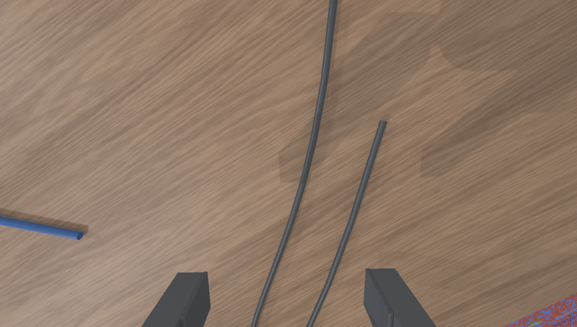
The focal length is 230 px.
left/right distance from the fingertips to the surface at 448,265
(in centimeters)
Right: 12.2 cm

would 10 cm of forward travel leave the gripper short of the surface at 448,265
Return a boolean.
False

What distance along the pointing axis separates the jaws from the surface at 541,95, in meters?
0.051 m

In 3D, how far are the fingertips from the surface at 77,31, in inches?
6.9 in

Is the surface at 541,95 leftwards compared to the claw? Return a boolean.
False

